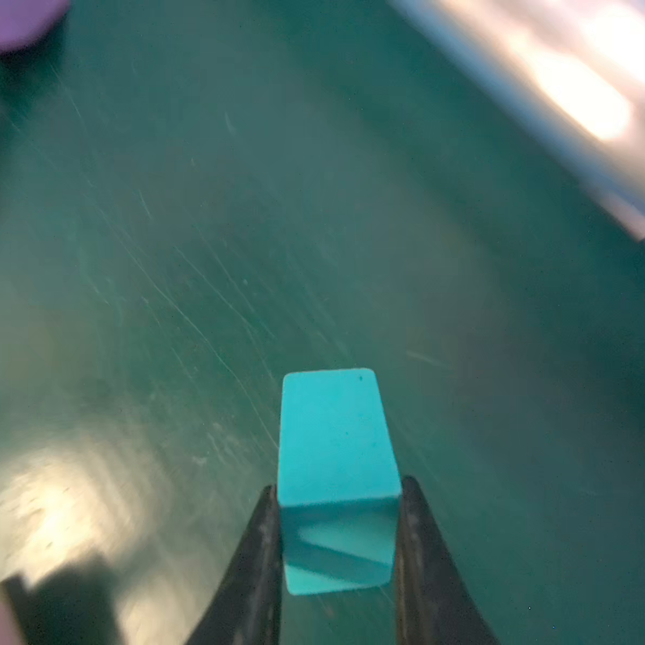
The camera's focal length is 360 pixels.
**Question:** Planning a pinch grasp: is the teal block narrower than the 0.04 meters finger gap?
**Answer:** yep

